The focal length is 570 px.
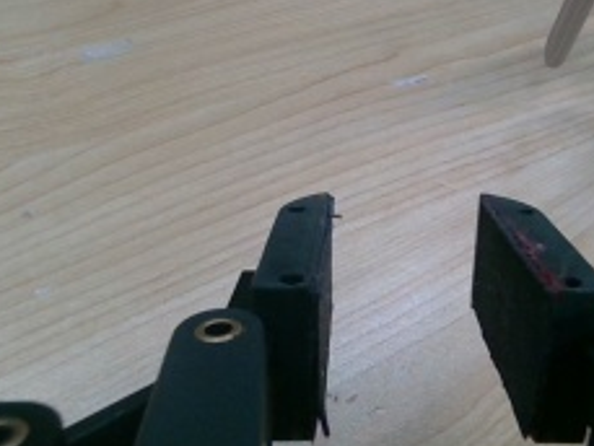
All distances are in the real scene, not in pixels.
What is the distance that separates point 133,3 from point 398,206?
16.9cm

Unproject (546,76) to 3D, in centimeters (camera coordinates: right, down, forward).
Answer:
(11.0, -6.5, 23.7)

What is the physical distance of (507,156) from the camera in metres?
0.200

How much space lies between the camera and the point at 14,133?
20.1 centimetres

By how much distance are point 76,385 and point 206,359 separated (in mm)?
88

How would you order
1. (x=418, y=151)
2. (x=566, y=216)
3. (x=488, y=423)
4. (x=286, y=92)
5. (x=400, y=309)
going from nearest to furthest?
(x=488, y=423) → (x=400, y=309) → (x=566, y=216) → (x=418, y=151) → (x=286, y=92)

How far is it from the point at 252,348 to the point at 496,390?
3.68 inches

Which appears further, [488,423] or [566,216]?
[566,216]

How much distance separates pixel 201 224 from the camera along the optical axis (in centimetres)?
17.5

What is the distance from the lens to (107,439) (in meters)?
0.064

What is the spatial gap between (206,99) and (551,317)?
6.78 inches

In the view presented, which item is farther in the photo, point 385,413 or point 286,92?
point 286,92

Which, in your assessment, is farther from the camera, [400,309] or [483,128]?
[483,128]

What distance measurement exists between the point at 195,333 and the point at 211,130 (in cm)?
14.4

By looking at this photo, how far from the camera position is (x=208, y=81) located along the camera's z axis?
0.226 m

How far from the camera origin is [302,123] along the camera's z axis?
0.210 m

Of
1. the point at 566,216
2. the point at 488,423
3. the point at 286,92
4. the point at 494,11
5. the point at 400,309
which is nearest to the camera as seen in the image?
the point at 488,423

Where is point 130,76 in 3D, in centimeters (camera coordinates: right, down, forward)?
(-6.5, -5.8, 22.7)

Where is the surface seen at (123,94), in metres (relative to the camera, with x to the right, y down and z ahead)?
(-0.065, -0.049, 0.219)

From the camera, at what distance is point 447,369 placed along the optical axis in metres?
0.142

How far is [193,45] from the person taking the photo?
0.244 m

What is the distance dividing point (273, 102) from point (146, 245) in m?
0.080

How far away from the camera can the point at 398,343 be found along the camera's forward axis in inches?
5.78
